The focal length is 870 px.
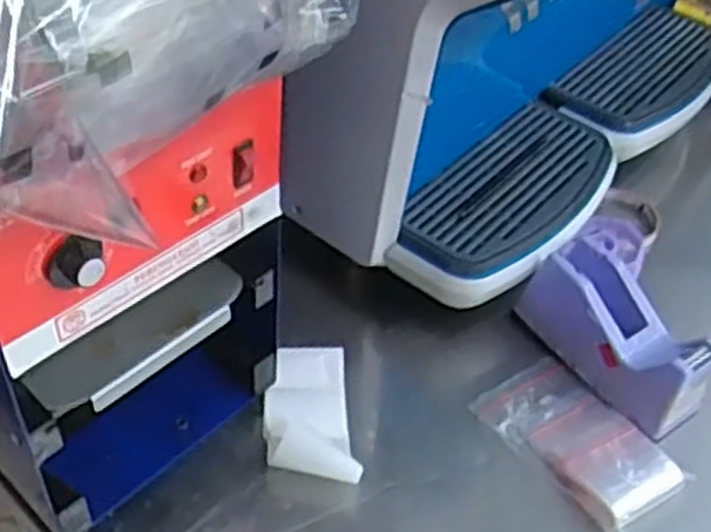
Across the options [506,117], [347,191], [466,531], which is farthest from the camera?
[506,117]

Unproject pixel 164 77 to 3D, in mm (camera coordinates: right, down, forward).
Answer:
(-75, -74, 334)

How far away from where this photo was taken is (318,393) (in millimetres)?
708

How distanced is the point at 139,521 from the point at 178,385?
102 mm

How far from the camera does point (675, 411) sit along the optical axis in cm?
68.2

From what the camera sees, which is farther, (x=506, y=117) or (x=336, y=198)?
(x=506, y=117)

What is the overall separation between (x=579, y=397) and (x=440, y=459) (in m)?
0.130

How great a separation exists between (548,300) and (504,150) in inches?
6.04

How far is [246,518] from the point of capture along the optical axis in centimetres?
63.4

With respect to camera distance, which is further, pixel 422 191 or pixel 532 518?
pixel 422 191

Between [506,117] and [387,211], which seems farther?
[506,117]

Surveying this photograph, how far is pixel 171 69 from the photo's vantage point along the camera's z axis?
33.5 cm

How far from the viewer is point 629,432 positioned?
2.282 feet

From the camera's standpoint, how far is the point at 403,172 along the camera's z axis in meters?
0.666

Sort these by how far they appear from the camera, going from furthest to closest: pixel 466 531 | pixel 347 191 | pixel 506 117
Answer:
pixel 506 117, pixel 347 191, pixel 466 531

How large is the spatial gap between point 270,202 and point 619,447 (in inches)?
13.44

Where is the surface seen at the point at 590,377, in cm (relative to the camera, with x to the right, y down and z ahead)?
(19.2, 9.1, 72.5)

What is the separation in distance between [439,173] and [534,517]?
305 mm

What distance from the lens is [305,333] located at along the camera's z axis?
784 millimetres

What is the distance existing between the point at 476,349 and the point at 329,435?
166 mm

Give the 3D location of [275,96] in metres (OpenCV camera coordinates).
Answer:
(-0.046, -0.097, 0.492)

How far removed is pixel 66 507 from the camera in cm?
57.8

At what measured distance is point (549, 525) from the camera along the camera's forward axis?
647mm
